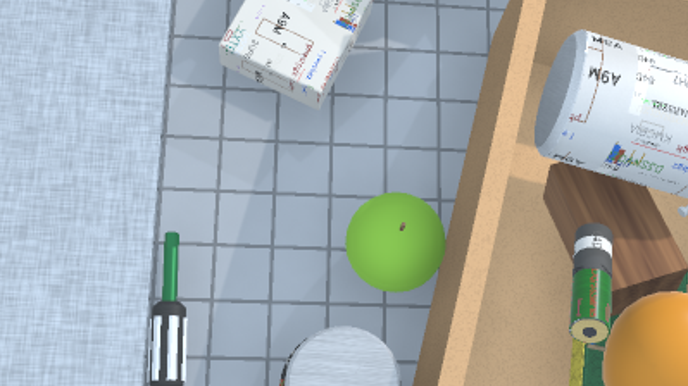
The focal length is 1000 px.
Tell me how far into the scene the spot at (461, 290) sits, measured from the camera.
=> About 51 cm.
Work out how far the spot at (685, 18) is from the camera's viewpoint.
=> About 59 cm.
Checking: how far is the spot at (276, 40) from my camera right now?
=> About 65 cm.
